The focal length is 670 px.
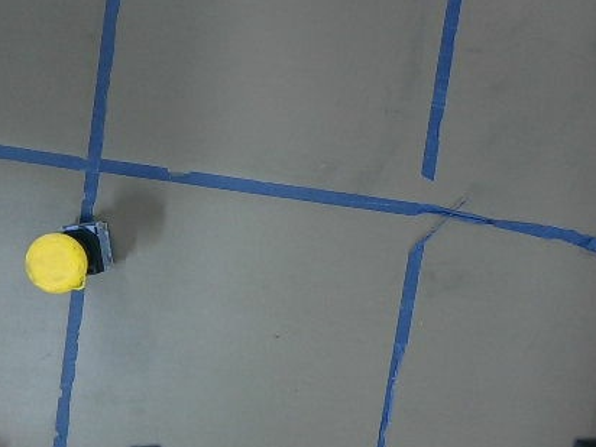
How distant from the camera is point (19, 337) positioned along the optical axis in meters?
0.507

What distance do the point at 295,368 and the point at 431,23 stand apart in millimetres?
271

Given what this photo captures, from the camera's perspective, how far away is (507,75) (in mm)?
480

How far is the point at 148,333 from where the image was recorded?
1.653 ft

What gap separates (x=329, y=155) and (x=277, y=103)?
5.3 cm

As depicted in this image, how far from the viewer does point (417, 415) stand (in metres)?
0.506

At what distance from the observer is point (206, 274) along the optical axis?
1.636 feet

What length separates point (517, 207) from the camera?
48.9 centimetres

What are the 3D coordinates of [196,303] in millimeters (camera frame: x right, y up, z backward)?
(-76, -59, -501)

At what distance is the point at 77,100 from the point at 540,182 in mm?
342

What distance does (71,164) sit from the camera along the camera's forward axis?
49.3cm

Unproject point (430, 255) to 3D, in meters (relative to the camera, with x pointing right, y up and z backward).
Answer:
(0.098, -0.024, -0.494)

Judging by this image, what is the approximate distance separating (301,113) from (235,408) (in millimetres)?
226

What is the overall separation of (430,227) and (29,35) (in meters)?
0.321

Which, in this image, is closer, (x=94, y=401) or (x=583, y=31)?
(x=583, y=31)

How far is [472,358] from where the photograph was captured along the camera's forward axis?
1.643ft

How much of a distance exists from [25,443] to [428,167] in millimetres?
368

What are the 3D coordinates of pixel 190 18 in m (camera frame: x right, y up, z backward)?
(-0.077, 0.147, -0.481)

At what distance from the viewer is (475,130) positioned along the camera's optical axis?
48.5 cm
